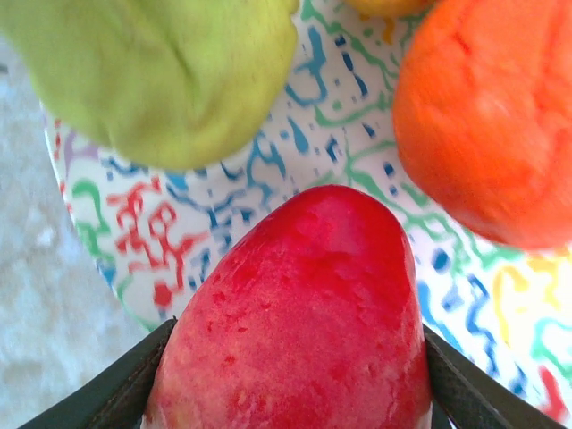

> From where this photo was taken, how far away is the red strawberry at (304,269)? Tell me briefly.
About 0.072 m.
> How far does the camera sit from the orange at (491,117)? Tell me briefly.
0.056 m, roughly.
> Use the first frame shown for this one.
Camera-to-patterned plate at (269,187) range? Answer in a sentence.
Its depth is about 0.109 m.
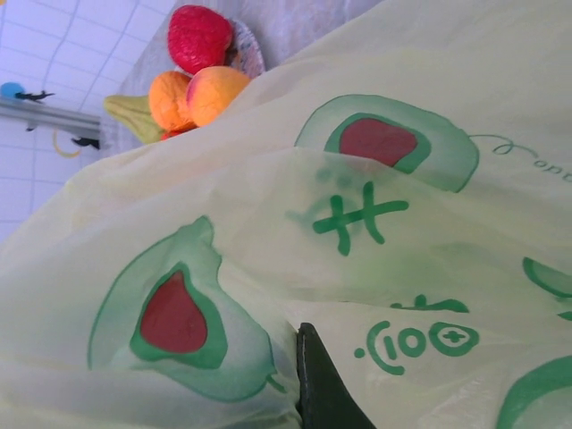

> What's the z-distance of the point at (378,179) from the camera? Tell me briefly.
0.172 m, roughly.
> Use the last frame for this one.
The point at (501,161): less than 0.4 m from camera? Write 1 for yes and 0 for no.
1
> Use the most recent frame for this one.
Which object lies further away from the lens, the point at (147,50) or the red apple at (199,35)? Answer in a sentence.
The point at (147,50) is further away.
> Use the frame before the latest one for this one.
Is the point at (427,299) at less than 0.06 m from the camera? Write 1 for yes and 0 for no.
0
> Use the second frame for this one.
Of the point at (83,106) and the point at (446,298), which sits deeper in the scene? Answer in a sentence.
It would be the point at (83,106).
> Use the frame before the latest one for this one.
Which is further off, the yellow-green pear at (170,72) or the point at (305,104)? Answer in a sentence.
The point at (305,104) lies farther out.
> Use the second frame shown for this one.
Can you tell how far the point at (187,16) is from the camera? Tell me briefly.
Somewhere near 0.325 m.
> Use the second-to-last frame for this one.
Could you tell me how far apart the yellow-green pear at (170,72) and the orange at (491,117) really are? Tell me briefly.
About 0.056 m, straight-line.
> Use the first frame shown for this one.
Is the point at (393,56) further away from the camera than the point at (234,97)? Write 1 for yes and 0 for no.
1
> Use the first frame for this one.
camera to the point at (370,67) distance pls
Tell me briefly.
Approximately 0.106 m.
